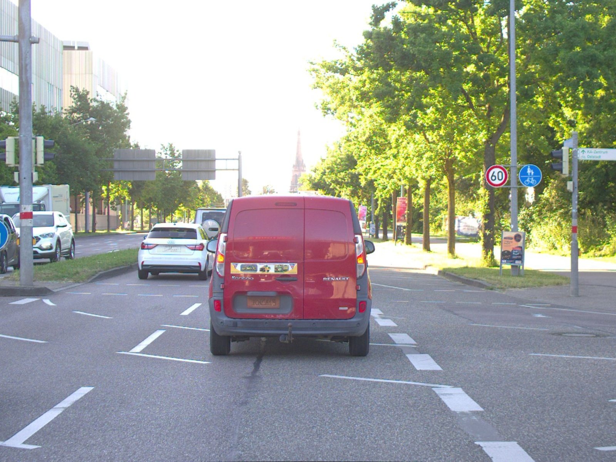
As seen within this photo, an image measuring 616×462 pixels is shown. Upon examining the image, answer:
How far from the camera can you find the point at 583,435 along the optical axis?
9082mm

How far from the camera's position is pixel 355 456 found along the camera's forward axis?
827cm

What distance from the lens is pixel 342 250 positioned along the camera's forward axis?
44.4 ft

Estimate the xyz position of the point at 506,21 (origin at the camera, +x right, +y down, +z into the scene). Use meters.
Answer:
(6.16, -6.48, 41.02)

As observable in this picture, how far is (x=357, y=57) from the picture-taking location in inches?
1950

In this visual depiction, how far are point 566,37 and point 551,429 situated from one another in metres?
32.6

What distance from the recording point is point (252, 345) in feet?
46.4

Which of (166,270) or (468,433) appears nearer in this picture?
(468,433)

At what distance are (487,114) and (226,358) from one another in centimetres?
3002

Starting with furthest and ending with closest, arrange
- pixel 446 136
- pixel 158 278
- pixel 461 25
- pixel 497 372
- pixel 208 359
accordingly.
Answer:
pixel 446 136 → pixel 461 25 → pixel 158 278 → pixel 208 359 → pixel 497 372

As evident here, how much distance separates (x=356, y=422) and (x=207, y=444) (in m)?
1.42

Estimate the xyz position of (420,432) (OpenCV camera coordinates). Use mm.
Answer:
(791, 1403, 9236)

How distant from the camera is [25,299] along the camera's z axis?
22.9m

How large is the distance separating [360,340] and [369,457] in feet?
18.0

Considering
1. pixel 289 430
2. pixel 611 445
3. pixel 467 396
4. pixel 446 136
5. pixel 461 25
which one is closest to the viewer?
pixel 611 445

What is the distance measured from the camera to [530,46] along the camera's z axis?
131ft

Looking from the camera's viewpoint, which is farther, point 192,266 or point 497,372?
point 192,266

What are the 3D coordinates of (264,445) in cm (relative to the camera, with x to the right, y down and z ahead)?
(-29, 140, 868)

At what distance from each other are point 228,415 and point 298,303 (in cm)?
326

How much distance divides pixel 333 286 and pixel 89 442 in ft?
16.8

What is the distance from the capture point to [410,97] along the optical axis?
40.1 metres

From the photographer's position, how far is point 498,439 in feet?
29.2
